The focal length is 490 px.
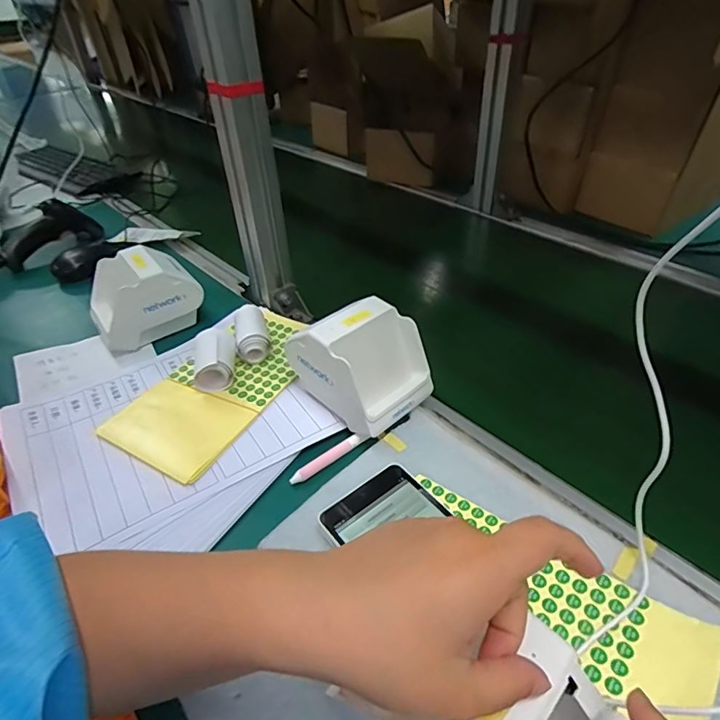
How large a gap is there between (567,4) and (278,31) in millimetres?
611

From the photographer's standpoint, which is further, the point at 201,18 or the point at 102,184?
the point at 102,184

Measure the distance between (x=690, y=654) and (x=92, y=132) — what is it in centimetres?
238.6

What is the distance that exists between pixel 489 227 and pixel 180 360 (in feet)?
1.869

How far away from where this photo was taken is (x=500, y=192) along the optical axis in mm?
810

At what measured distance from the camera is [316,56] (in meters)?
1.101

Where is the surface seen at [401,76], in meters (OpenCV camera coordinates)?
(0.071, -0.493, 0.845)

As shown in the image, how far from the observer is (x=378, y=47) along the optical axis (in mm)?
795

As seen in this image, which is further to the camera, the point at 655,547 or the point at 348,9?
the point at 348,9

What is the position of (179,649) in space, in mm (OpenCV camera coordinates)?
(-77, 123, 206)

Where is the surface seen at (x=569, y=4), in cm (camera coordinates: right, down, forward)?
(27.4, -46.5, 63.7)

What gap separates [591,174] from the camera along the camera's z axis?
771mm

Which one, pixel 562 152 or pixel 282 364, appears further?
pixel 562 152

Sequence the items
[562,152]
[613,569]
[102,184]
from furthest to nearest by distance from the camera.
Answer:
1. [102,184]
2. [562,152]
3. [613,569]

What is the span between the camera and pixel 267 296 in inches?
24.56

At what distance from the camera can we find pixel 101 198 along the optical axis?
967 millimetres

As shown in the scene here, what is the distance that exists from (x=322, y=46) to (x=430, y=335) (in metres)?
0.736

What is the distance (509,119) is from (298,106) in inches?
28.54

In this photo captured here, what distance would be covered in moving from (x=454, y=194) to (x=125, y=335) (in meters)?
0.624

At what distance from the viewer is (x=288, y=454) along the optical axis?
0.442 meters

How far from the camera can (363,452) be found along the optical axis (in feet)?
1.469

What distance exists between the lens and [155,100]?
1.641m

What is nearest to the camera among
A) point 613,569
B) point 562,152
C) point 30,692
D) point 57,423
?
point 30,692
